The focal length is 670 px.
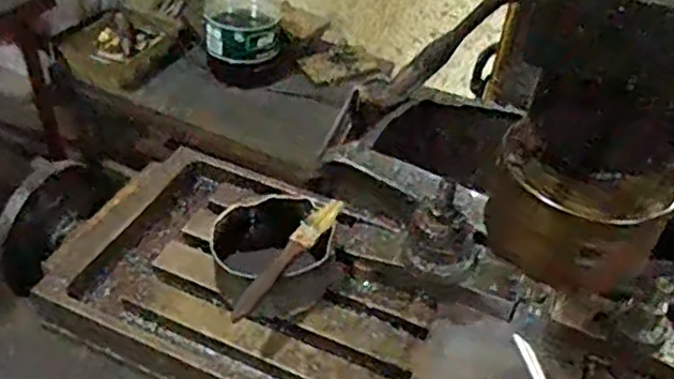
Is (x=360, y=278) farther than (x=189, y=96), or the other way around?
(x=189, y=96)

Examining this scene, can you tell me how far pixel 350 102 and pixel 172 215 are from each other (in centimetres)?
30.1

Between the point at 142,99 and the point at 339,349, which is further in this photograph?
the point at 142,99

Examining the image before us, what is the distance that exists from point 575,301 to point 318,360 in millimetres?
224

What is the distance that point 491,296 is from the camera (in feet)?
1.937

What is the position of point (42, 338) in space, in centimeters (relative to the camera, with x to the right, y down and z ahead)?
(-67.6, 34.2, 154.4)

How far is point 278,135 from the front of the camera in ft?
4.765

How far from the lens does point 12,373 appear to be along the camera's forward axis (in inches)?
59.39

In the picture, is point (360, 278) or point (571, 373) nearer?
point (571, 373)

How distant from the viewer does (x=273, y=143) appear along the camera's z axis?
4.778 ft

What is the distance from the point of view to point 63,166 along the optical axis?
180.0 centimetres

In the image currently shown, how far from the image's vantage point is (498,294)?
58.9cm

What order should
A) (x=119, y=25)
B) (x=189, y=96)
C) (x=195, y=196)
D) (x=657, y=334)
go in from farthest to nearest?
(x=119, y=25)
(x=189, y=96)
(x=195, y=196)
(x=657, y=334)

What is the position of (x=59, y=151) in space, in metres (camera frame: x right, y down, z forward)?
(-0.741, -0.101, 1.799)

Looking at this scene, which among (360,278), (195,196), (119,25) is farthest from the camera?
(119,25)

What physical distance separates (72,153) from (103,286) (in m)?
1.246

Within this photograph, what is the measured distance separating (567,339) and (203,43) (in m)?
1.246

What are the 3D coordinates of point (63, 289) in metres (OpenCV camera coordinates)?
(-0.251, 0.092, 0.618)

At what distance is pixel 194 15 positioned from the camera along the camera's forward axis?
5.965 ft

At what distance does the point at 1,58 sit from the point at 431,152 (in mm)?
1923

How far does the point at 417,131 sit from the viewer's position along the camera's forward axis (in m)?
0.858

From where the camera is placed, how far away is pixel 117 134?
5.775 ft

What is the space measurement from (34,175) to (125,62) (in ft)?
1.343
